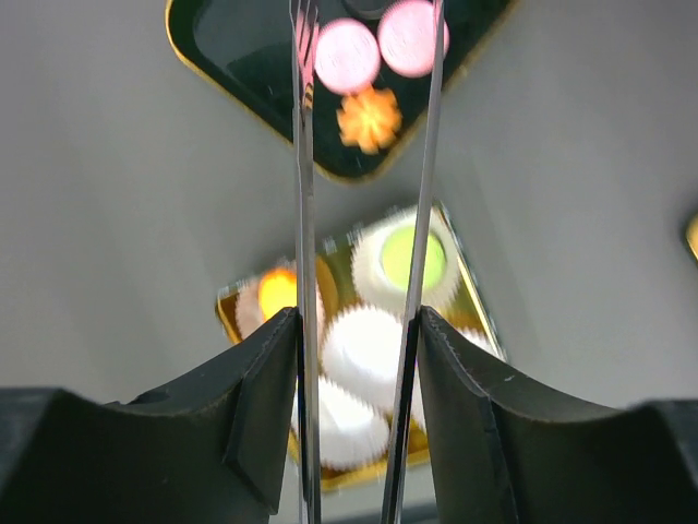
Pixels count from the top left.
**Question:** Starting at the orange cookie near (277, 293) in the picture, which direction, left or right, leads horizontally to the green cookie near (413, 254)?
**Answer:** right

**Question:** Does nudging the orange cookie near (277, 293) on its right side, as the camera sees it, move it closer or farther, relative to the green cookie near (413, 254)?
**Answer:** farther

